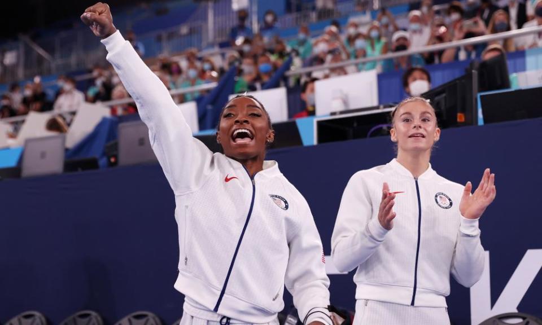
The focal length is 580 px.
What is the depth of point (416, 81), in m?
5.586
